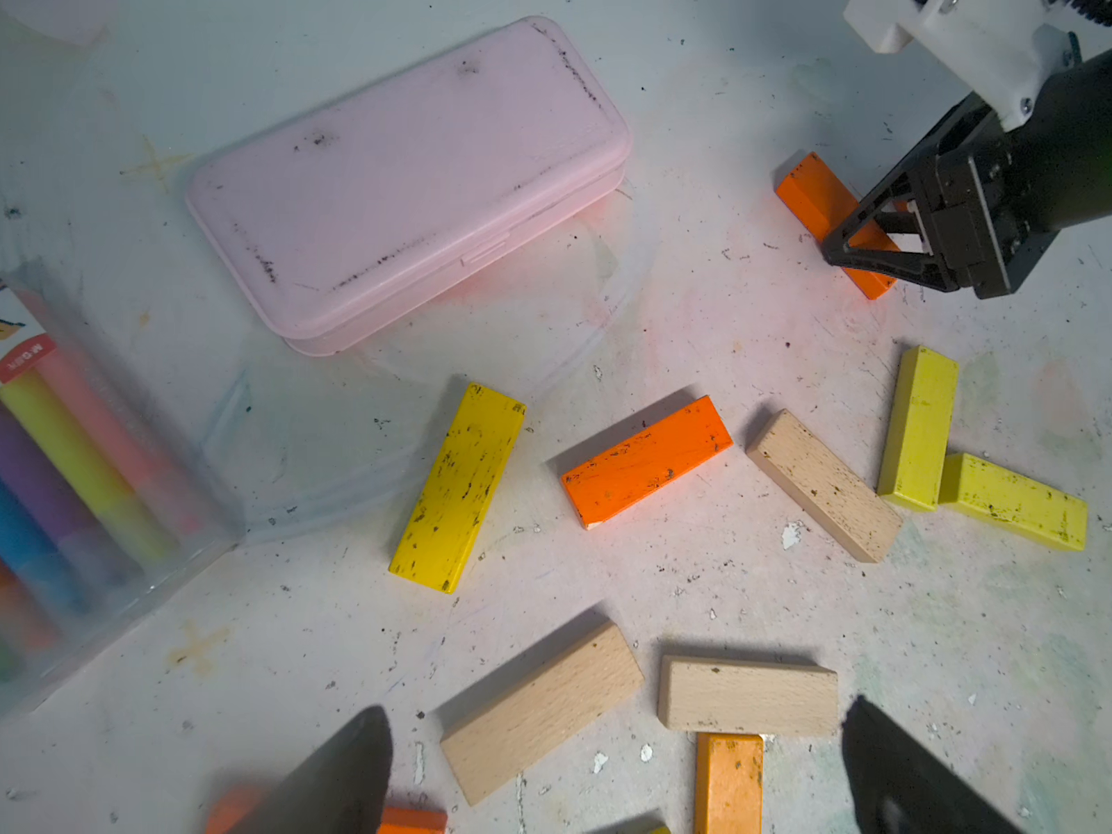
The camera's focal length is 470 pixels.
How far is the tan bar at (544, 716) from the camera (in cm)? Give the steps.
True size ≈ 3.1 cm
Opposite edges: (521, 682), (562, 742)
Size in the image = √((562 − 521)² + (742 − 682)²) = 73 px
Distance = focal length × true size / size in the image = 470 × 3.1 / 73 = 20.0 cm
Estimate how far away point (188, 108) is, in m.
0.232
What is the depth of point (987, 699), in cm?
26.6
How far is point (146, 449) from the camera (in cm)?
19.6
